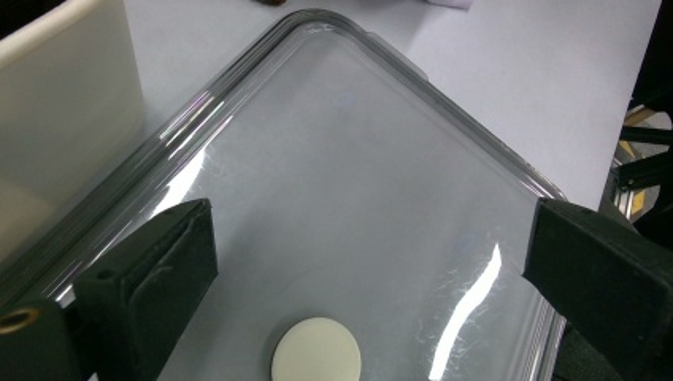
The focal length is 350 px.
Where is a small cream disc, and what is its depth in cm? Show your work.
Position in the image: (316, 350)
Edge pixels: (275, 349), (359, 349)
Apparent span = 359 - 275 = 84 px
Real span ≈ 3.3 cm
Distance = focal length · real span / apparent span = 350 · 3.3 / 84 = 13.8 cm
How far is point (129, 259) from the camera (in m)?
0.062
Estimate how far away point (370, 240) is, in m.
0.157
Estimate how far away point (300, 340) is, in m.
0.131
